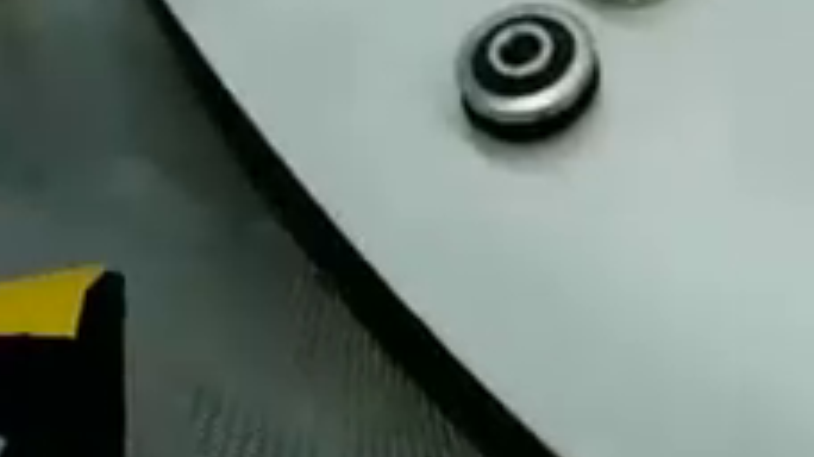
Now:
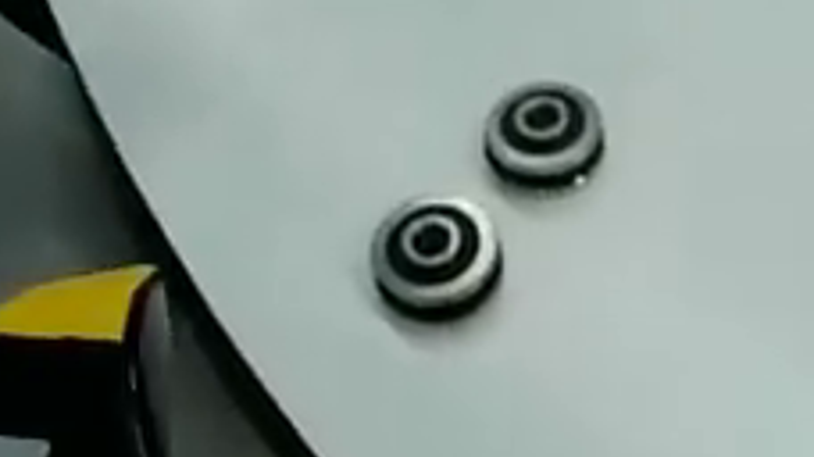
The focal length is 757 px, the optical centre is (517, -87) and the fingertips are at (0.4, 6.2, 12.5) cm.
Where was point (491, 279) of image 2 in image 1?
[588, 89]
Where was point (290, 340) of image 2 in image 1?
[369, 180]
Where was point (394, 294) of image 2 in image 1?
[481, 113]
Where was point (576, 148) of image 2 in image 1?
out of view
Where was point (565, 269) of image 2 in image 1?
[660, 82]
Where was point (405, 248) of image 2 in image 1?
[492, 60]
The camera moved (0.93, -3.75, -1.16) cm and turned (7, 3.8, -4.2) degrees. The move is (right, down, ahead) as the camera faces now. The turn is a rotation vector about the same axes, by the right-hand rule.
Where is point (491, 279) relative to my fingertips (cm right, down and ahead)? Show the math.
In image 1: (588, 89)
Lens distortion: too large to triangulate
Estimated depth ≈ 22.5 cm
Right of the camera ≈ -0.8 cm
Down from the camera ≈ 11.9 cm
From the fingertips = (right, down, depth) − fingertips = (-0.8, 11.9, 22.5) − (0.4, 6.2, 12.5) = (-1.2, 5.7, 10.0) cm
Between the fingers? no
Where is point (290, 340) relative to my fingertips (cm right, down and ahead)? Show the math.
In image 1: (369, 180)
Lens distortion: too large to triangulate
Estimated depth ≈ 21.6 cm
Right of the camera ≈ -7.6 cm
Down from the camera ≈ 14.3 cm
From the fingertips = (right, down, depth) − fingertips = (-7.6, 14.3, 21.6) − (0.4, 6.2, 12.5) = (-8.0, 8.1, 9.1) cm
Between the fingers? no
